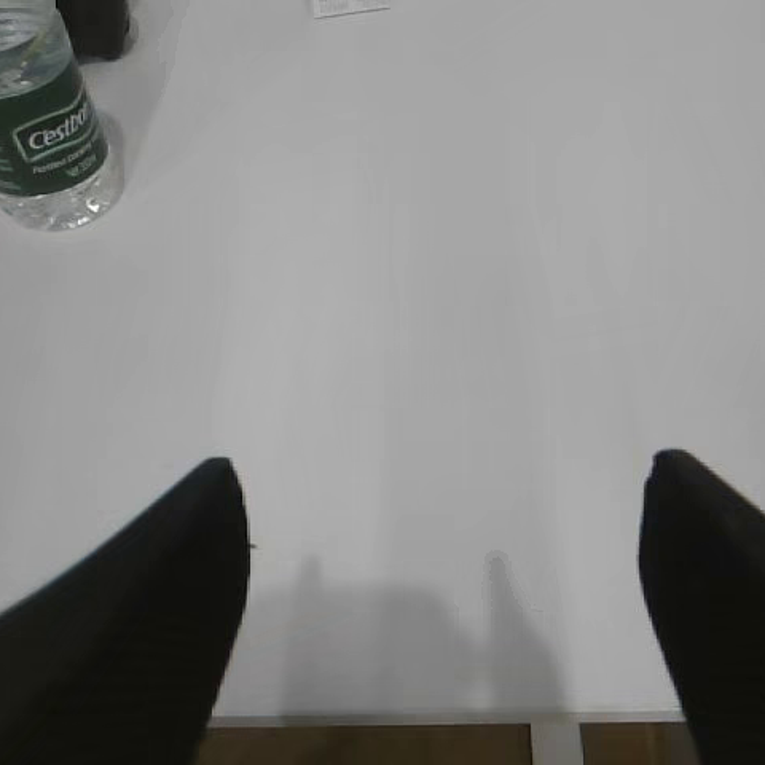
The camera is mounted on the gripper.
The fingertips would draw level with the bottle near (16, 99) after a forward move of 23.8 cm.
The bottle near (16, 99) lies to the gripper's left.
